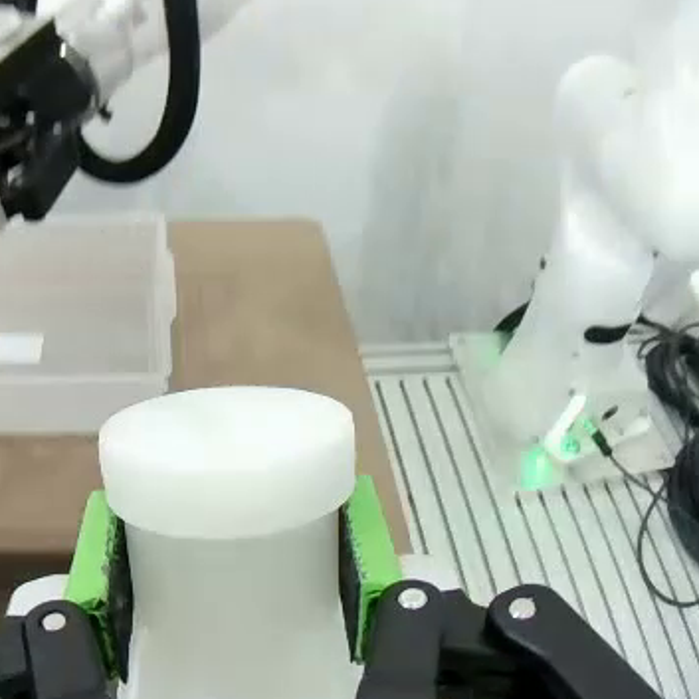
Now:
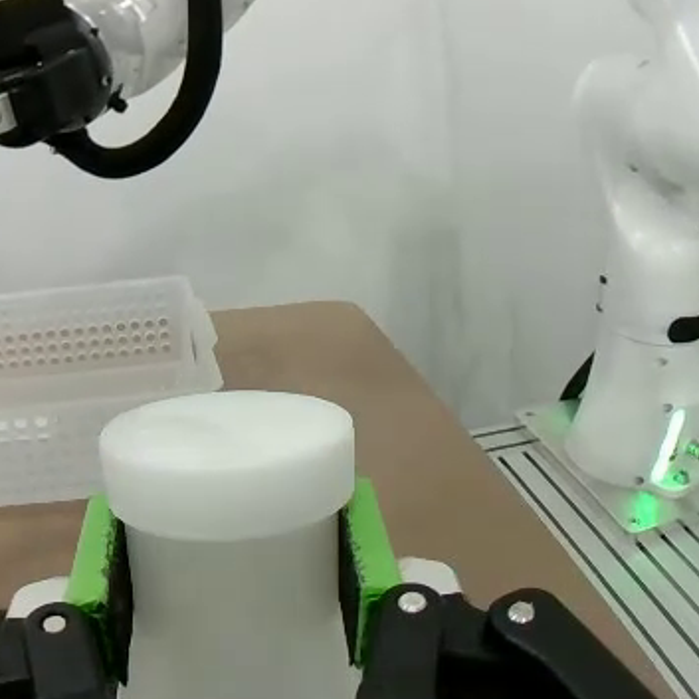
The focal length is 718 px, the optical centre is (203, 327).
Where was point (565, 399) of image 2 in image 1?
[500, 330]
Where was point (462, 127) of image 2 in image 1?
[478, 18]
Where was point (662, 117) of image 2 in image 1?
[625, 161]
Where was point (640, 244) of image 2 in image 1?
[581, 249]
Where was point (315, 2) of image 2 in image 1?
out of view
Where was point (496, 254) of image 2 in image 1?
[490, 138]
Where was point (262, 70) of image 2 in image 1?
out of view
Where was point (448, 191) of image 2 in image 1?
[453, 73]
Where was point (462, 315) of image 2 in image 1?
[447, 187]
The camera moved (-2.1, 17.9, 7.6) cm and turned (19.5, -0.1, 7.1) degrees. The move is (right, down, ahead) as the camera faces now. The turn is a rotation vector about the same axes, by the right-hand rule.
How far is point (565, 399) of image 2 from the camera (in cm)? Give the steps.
In image 1: (500, 330)
Lens distortion: too large to triangulate
Estimated depth ≈ 80.0 cm
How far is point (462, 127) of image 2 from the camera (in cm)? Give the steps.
In image 1: (478, 18)
Lens distortion: too large to triangulate
Estimated depth ≈ 135.0 cm
